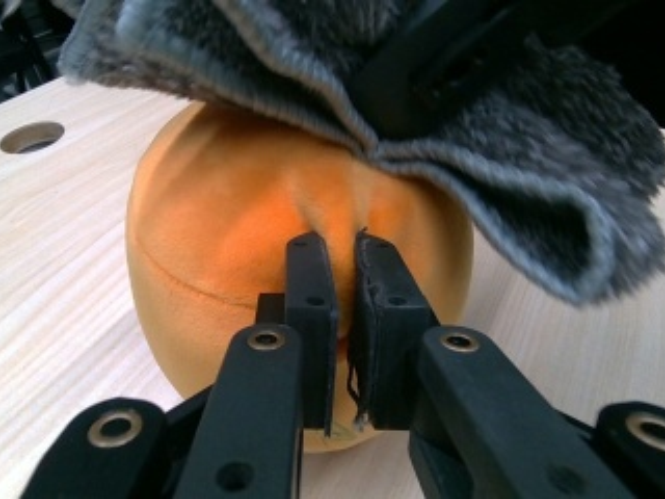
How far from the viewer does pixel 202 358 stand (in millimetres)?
98

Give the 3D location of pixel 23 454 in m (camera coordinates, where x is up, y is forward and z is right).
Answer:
(-0.082, 0.170, -0.123)

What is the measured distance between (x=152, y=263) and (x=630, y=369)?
20.6 cm

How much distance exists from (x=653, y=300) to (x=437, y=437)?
21.3cm

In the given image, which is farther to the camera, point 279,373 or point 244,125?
point 244,125

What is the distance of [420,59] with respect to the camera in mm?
100

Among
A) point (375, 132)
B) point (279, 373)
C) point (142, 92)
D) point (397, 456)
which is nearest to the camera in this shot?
point (279, 373)

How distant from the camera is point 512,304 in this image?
23.0 centimetres

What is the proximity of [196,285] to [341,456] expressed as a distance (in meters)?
0.110

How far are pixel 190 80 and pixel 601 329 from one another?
0.214 metres

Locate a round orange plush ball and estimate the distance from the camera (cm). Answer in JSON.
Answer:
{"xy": [244, 240], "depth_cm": 9.5}

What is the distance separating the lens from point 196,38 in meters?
0.087

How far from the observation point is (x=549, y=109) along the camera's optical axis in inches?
4.51

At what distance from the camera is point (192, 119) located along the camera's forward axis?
0.105 metres

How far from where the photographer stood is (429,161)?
4.60 inches

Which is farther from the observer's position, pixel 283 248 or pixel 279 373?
pixel 283 248

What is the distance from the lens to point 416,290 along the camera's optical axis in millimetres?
81

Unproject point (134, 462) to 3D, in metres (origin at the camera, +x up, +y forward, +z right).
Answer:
(-0.025, 0.050, -0.023)
